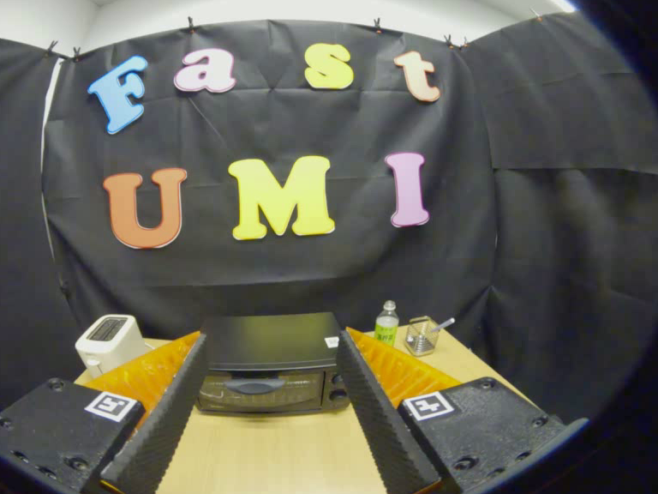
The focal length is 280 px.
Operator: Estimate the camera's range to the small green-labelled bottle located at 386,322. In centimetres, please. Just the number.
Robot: 68.5
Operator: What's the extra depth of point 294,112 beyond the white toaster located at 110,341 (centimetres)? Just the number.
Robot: 43.5
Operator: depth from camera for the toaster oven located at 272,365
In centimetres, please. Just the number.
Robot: 45.0
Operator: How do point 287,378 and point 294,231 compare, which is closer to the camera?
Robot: point 287,378
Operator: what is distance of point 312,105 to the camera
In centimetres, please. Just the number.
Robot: 91.8
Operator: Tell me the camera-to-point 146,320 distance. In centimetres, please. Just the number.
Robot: 81.9
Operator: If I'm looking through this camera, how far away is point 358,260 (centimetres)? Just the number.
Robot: 99.2
